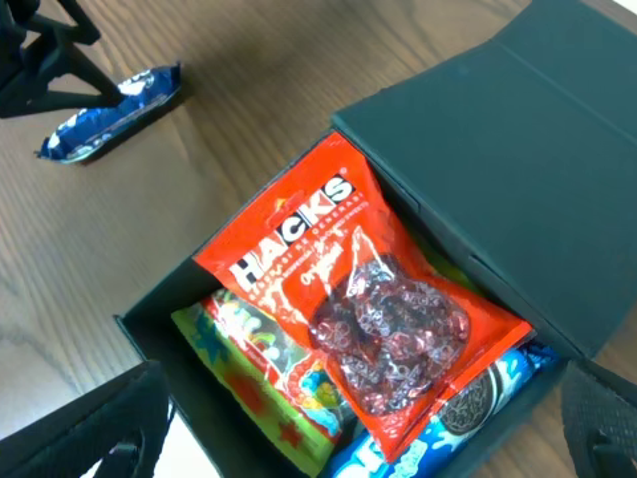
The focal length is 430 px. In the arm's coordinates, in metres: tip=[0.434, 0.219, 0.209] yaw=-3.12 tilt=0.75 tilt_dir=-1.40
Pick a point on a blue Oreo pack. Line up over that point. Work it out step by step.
Blue Oreo pack: pixel (439, 437)
Spot straight below the gripper: (395, 384)
Offset right in the image ≈ 0.023 m
Offset up in the image ≈ -0.029 m
Image right, in the arm's axes = (cos(yaw), sin(yaw)) = (cos(-3.12), sin(-3.12)) = (-1.000, -0.022)
Image up, in the arm's axes = (-sin(yaw), cos(yaw)) = (0.022, -1.000)
Move = offset right · image right + offset up · image up = 0.023 · (-1.000, -0.022) + (-0.029) · (0.022, -1.000) = (-0.024, 0.028) m
New position = tip + move = (0.434, 0.219) + (-0.024, 0.028) = (0.410, 0.247) m
Length of the move = √((-0.024)² + 0.028²) = 0.037 m
Lined up already (within 0.02 m)? 0.037 ≥ 0.02, so no
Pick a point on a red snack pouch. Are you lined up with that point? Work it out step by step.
Red snack pouch: pixel (316, 256)
Spot straight below the gripper: (395, 384)
Offset right in the image ≈ -0.043 m
Offset up in the image ≈ 0.068 m
Image right, in the arm's axes = (cos(yaw), sin(yaw)) = (cos(-3.12), sin(-3.12)) = (-1.000, -0.022)
Image up, in the arm's axes = (-sin(yaw), cos(yaw)) = (0.022, -1.000)
Move = offset right · image right + offset up · image up = -0.043 · (-1.000, -0.022) + 0.068 · (0.022, -1.000) = (0.044, -0.067) m
New position = tip + move = (0.434, 0.219) + (0.044, -0.067) = (0.478, 0.152) m
Length of the move = √(0.044² + (-0.067)²) = 0.080 m
Lined up (within 0.02 m)? 0.080 ≥ 0.02, so no
